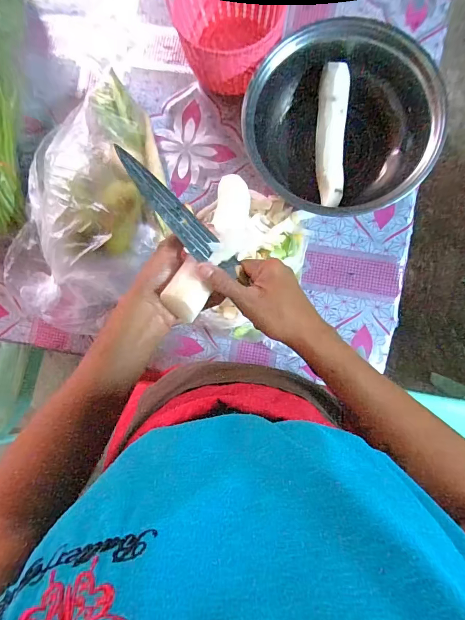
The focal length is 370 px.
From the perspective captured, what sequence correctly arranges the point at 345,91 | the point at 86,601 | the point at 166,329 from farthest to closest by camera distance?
the point at 345,91 > the point at 166,329 > the point at 86,601

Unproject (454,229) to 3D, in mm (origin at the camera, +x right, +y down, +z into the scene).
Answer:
(723, -261, 1196)

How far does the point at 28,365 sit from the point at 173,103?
2.168 feet

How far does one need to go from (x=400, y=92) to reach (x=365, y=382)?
19.29 inches

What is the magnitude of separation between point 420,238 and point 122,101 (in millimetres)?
1038

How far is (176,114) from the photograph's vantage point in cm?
63.3

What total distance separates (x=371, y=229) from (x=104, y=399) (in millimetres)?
486

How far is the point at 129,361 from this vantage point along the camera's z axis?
0.360 meters

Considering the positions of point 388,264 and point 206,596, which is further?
point 388,264

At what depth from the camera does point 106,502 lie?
19.0 centimetres

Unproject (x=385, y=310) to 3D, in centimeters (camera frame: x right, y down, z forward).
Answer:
(24.7, 0.0, 59.5)

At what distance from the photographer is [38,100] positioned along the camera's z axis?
64.8 cm

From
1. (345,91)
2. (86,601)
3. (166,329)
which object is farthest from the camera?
(345,91)

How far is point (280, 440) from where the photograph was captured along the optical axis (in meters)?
0.230

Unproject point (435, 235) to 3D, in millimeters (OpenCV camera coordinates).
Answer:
(669, -244, 1211)

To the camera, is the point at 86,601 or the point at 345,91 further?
the point at 345,91

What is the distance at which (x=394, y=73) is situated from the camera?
1.876ft

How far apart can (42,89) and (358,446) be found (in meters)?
0.752

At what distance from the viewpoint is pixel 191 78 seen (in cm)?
63.3

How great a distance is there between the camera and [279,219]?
0.589 meters

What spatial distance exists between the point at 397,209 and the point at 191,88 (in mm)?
403

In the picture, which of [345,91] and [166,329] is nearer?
[166,329]

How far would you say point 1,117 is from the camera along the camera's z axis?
57.2 cm
